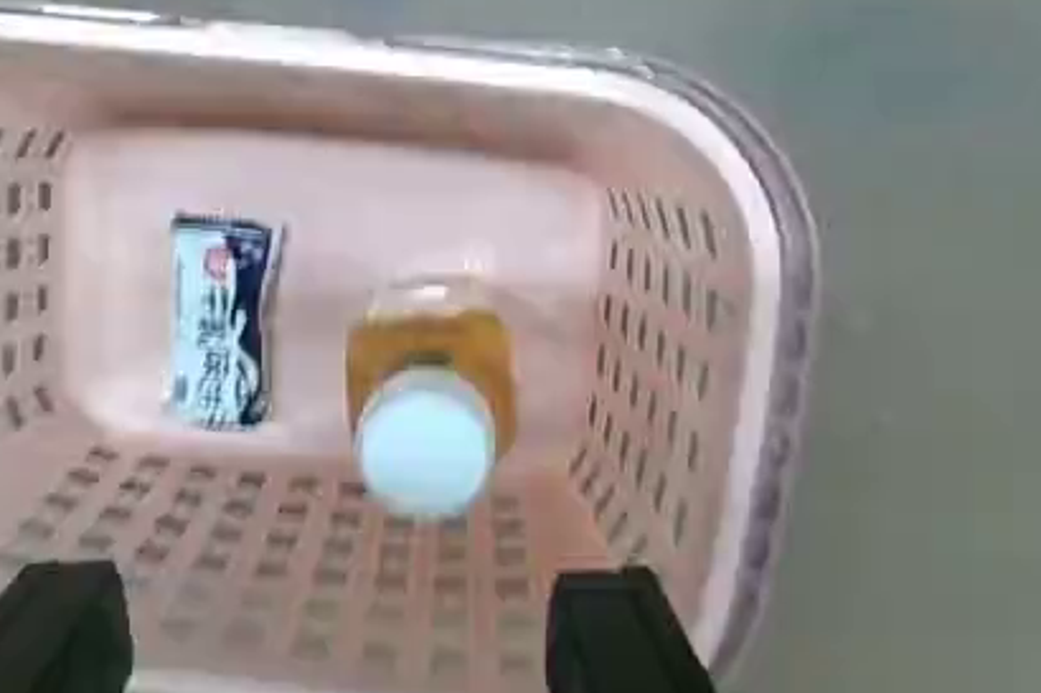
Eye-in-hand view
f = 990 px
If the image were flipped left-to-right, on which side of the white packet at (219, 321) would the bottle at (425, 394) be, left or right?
Left

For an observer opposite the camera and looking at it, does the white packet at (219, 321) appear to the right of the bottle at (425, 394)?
Yes

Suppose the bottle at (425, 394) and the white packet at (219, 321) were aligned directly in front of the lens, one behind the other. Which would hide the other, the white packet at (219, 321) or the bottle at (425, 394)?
The bottle

